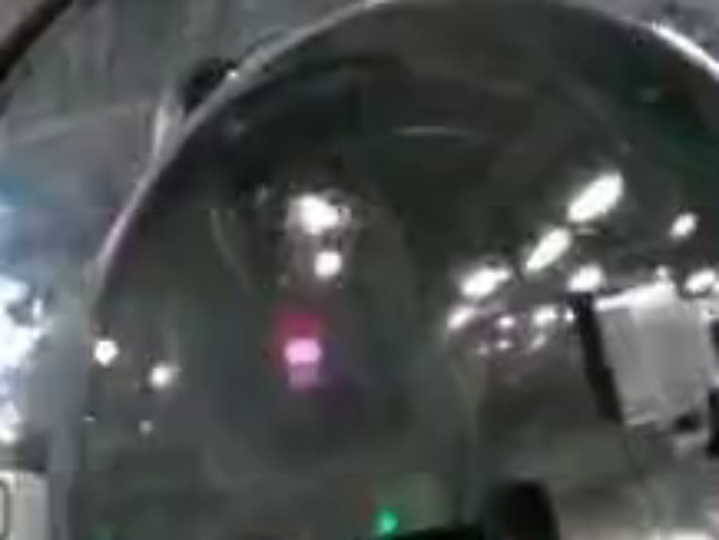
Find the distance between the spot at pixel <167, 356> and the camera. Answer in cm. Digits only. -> 46.7
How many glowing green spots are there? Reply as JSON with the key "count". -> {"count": 1}
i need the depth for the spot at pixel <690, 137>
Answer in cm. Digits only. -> 56.4
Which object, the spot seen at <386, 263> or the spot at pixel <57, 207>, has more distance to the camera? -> spot seen at <386, 263>
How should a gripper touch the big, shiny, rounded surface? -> Gently, so it isn't scratched.
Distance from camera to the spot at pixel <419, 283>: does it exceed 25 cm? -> Yes
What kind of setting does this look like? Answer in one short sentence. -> It looks like an indoor space with many bright lights.
